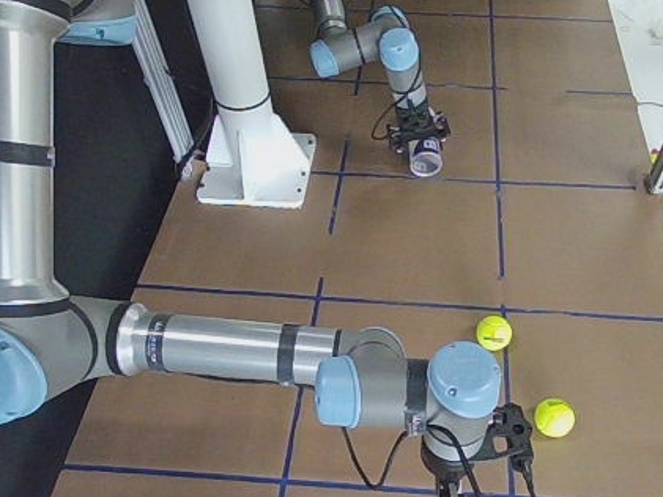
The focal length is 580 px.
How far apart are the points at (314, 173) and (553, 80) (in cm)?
78.9
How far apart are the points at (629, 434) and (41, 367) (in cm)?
94.2
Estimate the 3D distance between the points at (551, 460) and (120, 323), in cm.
74.6
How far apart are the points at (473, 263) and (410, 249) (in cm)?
14.8
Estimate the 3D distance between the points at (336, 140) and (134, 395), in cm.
84.0
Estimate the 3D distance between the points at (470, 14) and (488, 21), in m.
0.07
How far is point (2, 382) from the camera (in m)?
0.57
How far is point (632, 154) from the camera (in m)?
1.52
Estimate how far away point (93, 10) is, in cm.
63.7
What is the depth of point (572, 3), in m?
1.97
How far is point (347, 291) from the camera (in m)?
1.26
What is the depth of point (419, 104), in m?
1.28
